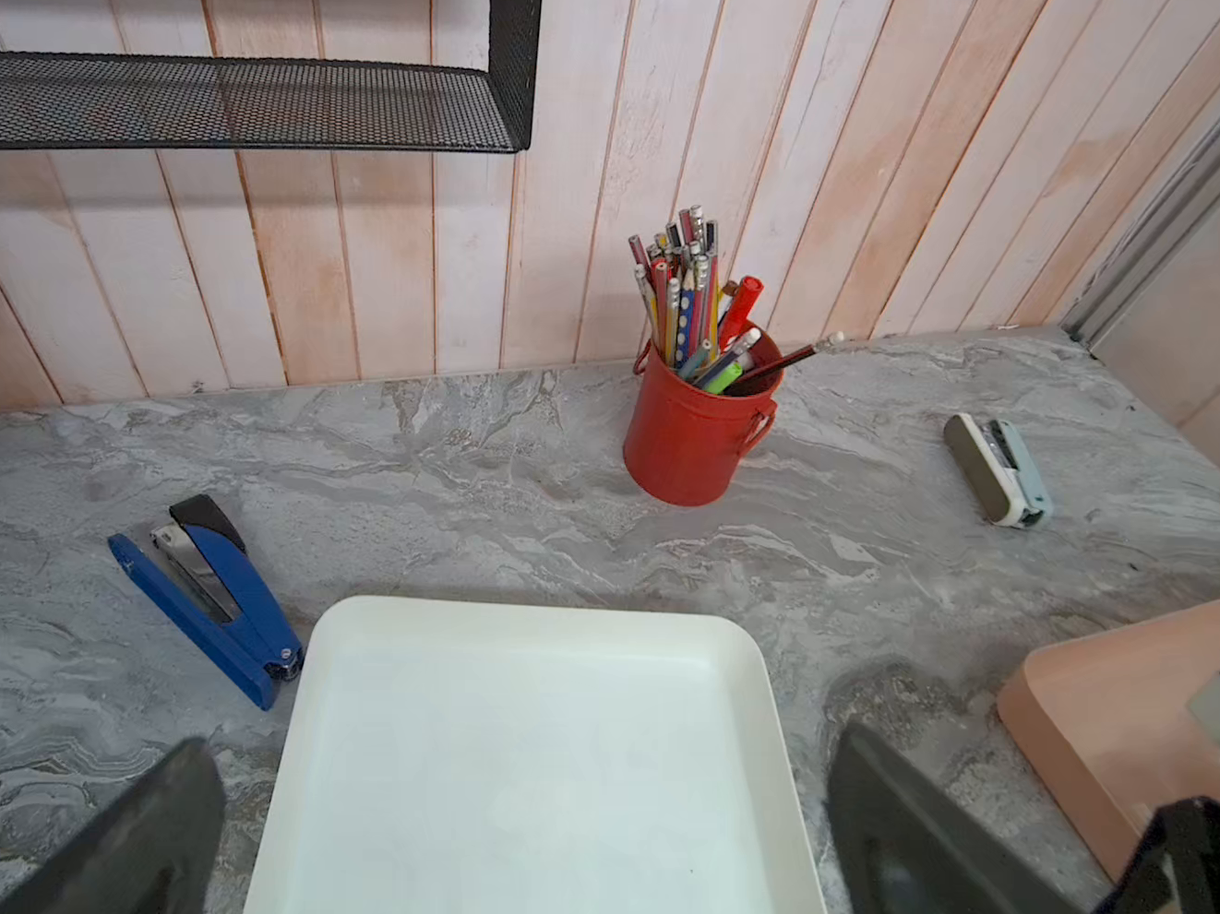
[request] How long is the small grey stapler @ x=986, y=445 please? Measure in centimetres. Format: JSON
[reply] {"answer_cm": 9.7}
[request] Width of the small grey stapler @ x=986, y=445 please. Measure in centimetres. Format: JSON
[reply] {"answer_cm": 5.5}
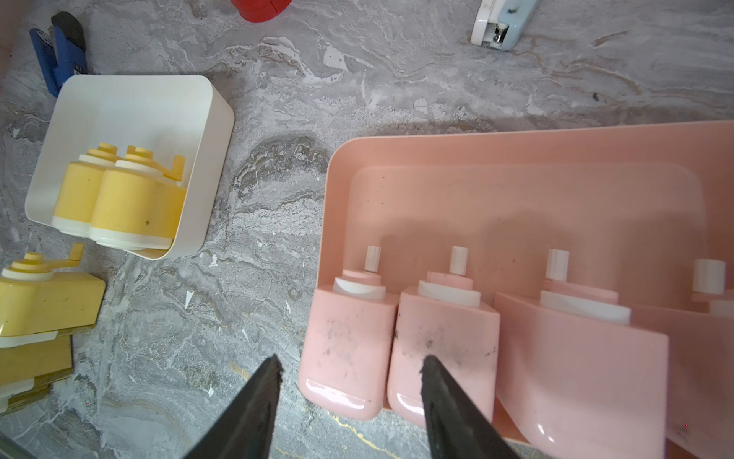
[request] Width of the end pink sharpener @ x=348, y=343 please. Measure in centimetres. Format: JSON
[reply] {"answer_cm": 5.2}
